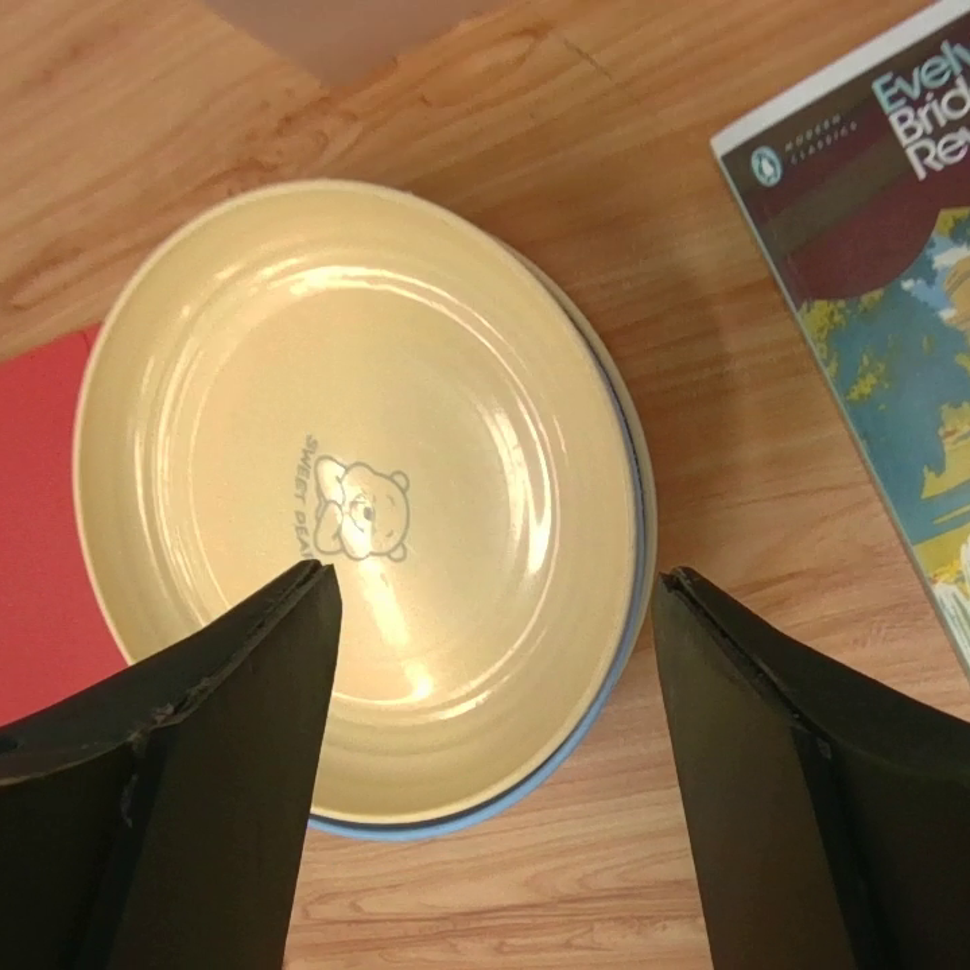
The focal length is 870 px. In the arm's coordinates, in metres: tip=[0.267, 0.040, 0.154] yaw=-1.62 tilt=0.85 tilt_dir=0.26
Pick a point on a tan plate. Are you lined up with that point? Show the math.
Tan plate: at (350, 412)
Where the gripper would land if it went straight down: (611, 516)
Offset right in the image ≈ -0.090 m
Offset up in the image ≈ 0.030 m
Image right, in the arm's axes = (cos(yaw), sin(yaw)) = (cos(-1.62), sin(-1.62)) = (-0.049, -0.999)
Image up, in the arm's axes = (-sin(yaw), cos(yaw)) = (0.999, -0.049)
Move = offset right × image right + offset up × image up = -0.090 × (-0.049, -0.999) + 0.030 × (0.999, -0.049) = (0.034, 0.088) m
Target = tip + move = (0.267, 0.040) + (0.034, 0.088) = (0.301, 0.128) m
Length of the move = √(0.034² + 0.088²) = 0.094 m
Lined up (within 0.02 m)? 0.094 ≥ 0.02, so no
